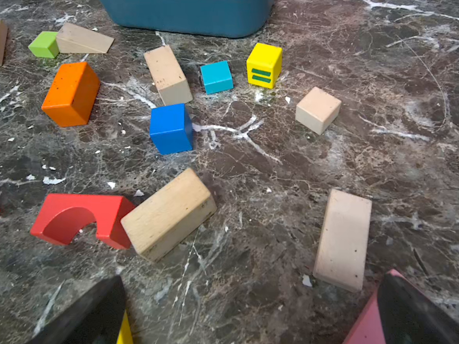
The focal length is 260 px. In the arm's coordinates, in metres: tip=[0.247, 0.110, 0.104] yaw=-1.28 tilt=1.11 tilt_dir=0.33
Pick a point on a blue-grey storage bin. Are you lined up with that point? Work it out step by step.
Blue-grey storage bin: pixel (191, 9)
Going straight down, the gripper lands at: (256, 321)
Gap right in the image ≈ -0.070 m
Gap up in the image ≈ 0.279 m
Image right, in the arm's axes = (cos(yaw), sin(yaw)) = (cos(-1.28), sin(-1.28)) = (0.287, -0.958)
Image up, in the arm's axes = (-sin(yaw), cos(yaw)) = (0.958, 0.287)
Move = gap right × image right + gap up × image up = -0.070 × (0.287, -0.958) + 0.279 × (0.958, 0.287) = (0.247, 0.147) m
Target = tip + move = (0.247, 0.110) + (0.247, 0.147) = (0.494, 0.257) m
Distance to move = √(0.247² + 0.147²) = 0.287 m
Lined up (within 0.02 m)? 0.287 ≥ 0.02, so no
